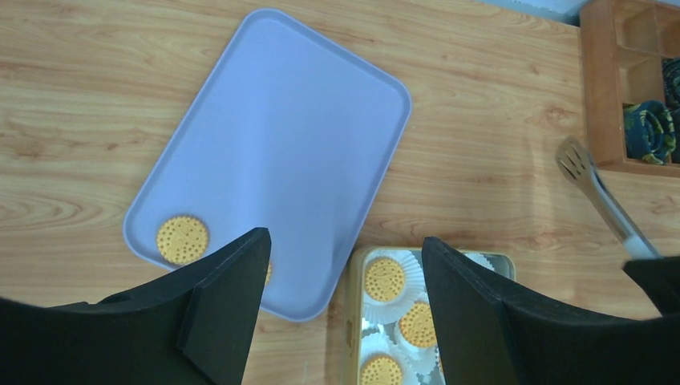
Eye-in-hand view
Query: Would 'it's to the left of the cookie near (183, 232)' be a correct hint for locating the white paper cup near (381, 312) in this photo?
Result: No
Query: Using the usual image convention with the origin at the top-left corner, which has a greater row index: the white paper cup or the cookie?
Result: The white paper cup
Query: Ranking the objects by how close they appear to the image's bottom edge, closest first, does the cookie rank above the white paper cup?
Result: No
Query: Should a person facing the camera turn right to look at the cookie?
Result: Yes
